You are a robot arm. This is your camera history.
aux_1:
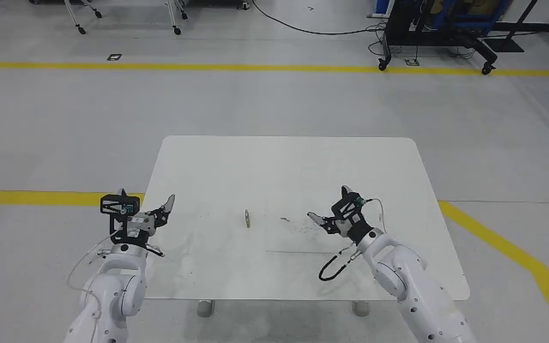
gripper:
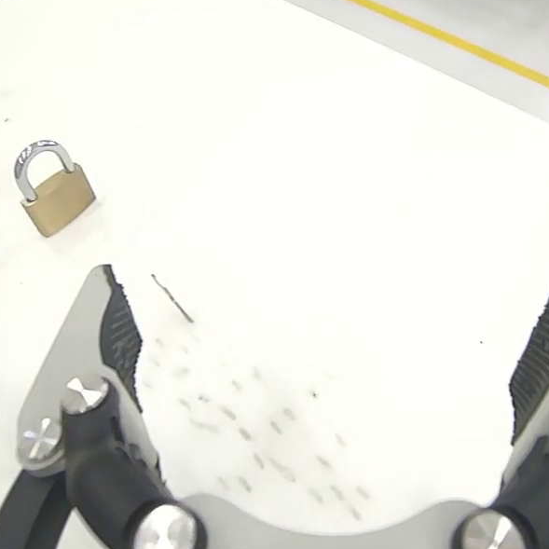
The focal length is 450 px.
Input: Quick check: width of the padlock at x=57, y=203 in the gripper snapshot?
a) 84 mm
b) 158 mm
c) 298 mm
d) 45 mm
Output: d) 45 mm
